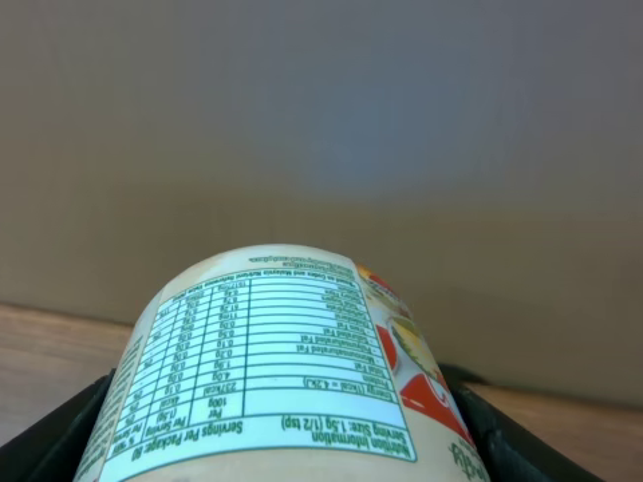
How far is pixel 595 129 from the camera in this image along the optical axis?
0.149 m

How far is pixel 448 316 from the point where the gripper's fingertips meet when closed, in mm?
148

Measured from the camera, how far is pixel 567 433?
237 millimetres

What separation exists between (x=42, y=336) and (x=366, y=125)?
266mm

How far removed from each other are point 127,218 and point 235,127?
0.285ft

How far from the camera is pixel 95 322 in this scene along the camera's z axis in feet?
0.955

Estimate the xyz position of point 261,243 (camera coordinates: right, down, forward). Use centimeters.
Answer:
(-2.9, 0.1, 21.1)

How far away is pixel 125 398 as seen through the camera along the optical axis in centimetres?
6.9

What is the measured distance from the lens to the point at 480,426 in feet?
0.250

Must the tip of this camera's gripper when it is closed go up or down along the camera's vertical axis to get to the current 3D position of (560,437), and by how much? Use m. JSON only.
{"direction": "down", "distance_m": 0.067}

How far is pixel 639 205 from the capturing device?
0.166 m

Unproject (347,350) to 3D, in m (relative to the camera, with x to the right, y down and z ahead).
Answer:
(0.004, 0.018, 0.073)

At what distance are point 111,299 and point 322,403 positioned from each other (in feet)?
0.812

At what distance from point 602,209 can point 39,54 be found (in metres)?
0.224

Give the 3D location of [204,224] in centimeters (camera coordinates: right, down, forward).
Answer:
(-5.8, -0.8, 20.9)

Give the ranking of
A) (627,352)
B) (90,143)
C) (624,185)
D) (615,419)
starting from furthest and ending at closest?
(615,419), (627,352), (90,143), (624,185)

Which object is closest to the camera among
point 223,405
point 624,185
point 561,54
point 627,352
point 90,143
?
point 223,405

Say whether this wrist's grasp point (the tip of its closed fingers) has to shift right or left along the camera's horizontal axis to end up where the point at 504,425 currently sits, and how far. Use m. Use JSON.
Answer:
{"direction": "right", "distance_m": 0.039}

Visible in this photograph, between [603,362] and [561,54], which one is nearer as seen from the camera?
[561,54]

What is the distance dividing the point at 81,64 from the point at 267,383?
0.159 metres

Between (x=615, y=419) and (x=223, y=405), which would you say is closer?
(x=223, y=405)

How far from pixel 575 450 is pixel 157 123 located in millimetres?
255

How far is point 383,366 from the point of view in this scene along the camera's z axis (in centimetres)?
7.3

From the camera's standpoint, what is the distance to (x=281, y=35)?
0.472 ft

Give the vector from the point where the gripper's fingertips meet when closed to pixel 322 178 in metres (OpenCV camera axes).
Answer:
(0.009, -0.060, 0.086)

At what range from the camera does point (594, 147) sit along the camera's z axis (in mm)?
154

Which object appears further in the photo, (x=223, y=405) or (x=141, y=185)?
(x=141, y=185)
